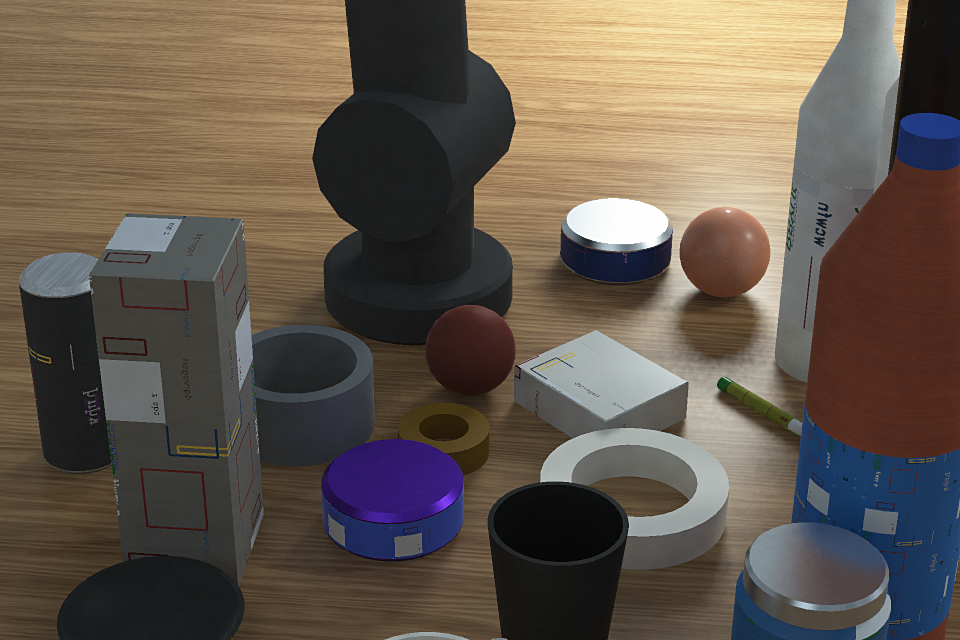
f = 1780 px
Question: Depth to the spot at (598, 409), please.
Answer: I'd estimate 113.5 cm.

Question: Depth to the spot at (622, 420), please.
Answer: I'd estimate 113.4 cm.

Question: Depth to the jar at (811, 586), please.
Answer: I'd estimate 83.3 cm.

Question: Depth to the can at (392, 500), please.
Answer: I'd estimate 103.8 cm.

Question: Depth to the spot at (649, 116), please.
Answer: I'd estimate 161.6 cm.

